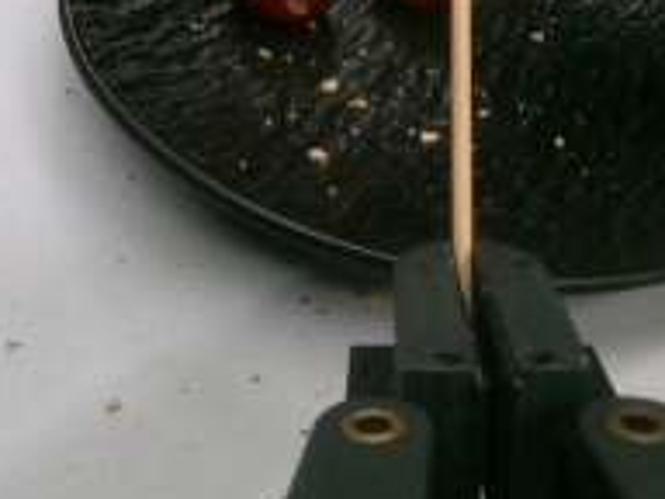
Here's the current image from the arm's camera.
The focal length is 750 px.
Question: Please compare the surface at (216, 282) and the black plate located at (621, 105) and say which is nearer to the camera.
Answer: the surface at (216, 282)

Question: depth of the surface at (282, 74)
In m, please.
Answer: 0.197 metres

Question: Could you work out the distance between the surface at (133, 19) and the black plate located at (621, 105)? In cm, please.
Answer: 13.4 centimetres

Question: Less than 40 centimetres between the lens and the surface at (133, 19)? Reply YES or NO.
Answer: YES

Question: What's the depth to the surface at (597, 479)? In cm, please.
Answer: 6.4 centimetres

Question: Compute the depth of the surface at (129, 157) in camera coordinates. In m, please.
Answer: 0.186 metres

